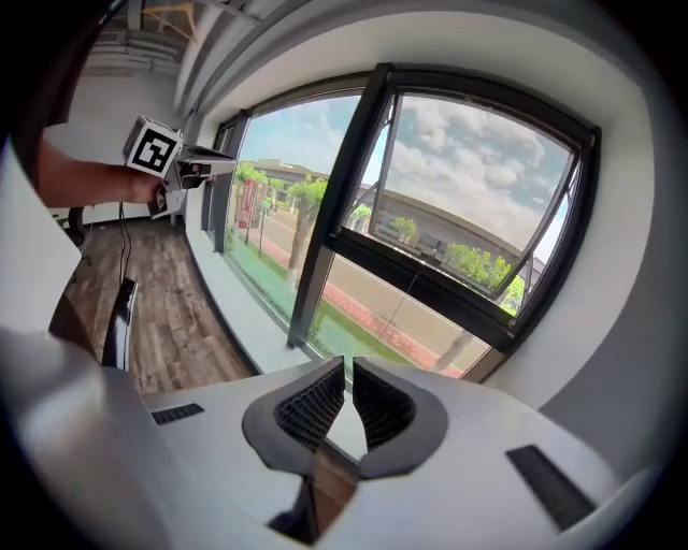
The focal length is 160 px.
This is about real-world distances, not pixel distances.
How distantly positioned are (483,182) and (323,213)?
26.05 inches

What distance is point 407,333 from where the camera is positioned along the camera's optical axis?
712 mm

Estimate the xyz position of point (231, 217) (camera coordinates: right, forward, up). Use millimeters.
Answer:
(-1312, 1519, 687)

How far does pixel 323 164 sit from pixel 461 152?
25.83 inches

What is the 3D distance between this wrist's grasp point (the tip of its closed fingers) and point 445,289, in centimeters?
53.9

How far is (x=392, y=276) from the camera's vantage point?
24.15 inches

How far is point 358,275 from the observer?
30.88 inches

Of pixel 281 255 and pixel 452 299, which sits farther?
pixel 281 255

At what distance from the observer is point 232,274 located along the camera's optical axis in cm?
148.9

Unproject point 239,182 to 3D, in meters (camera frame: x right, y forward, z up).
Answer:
(-1.118, 1.322, 0.988)

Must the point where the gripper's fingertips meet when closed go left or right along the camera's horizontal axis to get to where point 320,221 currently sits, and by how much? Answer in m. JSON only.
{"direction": "left", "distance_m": 0.120}

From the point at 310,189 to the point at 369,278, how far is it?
0.602m

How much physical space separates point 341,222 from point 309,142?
595 mm

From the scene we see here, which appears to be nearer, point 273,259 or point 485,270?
point 485,270

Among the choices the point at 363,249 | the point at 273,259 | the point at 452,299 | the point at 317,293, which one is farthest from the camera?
the point at 273,259

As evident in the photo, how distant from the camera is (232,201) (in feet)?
4.777

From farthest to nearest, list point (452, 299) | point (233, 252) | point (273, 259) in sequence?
point (233, 252), point (273, 259), point (452, 299)

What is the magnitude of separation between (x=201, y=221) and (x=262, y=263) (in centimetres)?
192.0

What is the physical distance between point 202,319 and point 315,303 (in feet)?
3.089

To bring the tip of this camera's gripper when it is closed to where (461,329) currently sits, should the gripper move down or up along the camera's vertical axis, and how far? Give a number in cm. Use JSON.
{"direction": "down", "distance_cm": 15.3}

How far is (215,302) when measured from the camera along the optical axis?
110.4cm

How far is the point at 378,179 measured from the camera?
631 millimetres

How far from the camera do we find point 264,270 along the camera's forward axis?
128.3cm

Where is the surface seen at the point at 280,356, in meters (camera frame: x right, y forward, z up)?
(-0.451, 0.957, -0.508)

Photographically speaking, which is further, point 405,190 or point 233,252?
point 233,252

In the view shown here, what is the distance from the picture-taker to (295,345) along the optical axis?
3.433ft

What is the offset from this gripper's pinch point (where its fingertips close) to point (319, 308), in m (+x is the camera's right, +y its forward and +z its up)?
(-0.175, 0.889, -0.136)
